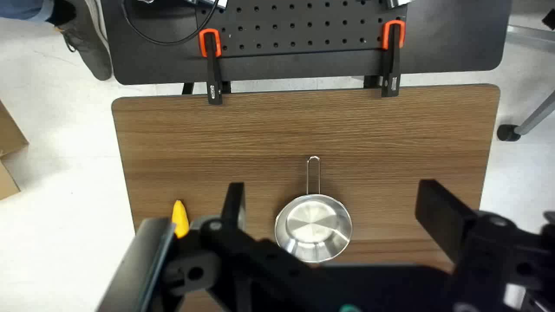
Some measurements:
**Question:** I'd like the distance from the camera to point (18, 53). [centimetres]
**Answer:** 116.6 cm

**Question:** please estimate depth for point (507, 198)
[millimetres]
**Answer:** 1356 mm

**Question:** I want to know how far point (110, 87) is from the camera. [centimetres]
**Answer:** 120.3 cm

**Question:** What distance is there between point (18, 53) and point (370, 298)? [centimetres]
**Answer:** 151.8 cm

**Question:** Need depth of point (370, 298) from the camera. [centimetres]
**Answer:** 7.6 cm

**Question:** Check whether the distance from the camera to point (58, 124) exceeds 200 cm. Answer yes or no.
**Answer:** no

